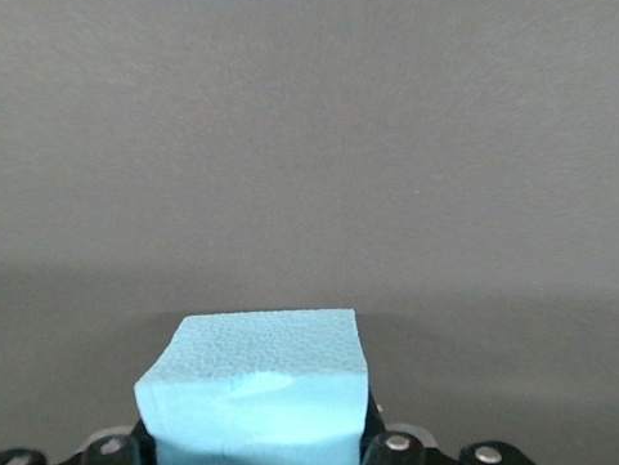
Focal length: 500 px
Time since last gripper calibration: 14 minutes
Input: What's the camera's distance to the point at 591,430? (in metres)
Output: 0.204 m.
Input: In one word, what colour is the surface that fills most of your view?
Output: Grey
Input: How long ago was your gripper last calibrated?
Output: My gripper was last calibrated 14 minutes ago.
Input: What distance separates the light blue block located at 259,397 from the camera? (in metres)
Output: 0.127 m.
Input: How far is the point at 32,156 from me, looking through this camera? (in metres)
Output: 0.200 m.
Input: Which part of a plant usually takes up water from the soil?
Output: The roots
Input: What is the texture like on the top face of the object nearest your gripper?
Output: Bumpy and dimpled
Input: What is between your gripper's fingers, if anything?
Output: A light blue foam-like block
